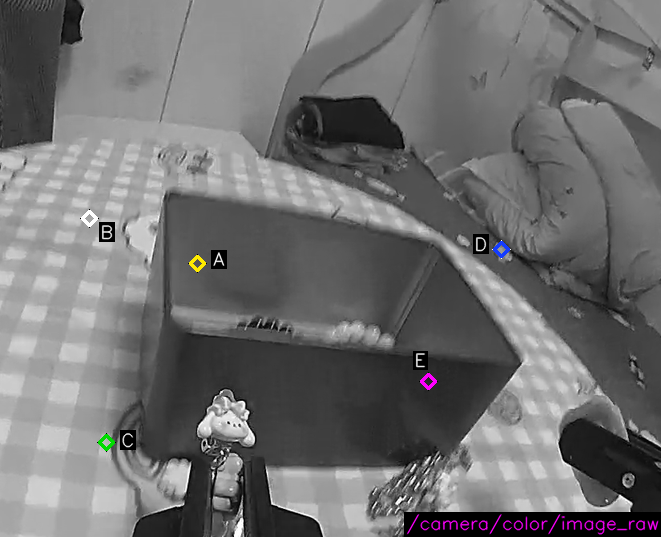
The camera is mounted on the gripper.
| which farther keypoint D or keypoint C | keypoint D |
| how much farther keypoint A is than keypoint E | 5 cm |
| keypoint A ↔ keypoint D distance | 134 cm |
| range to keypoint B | 29 cm |
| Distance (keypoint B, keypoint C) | 18 cm |
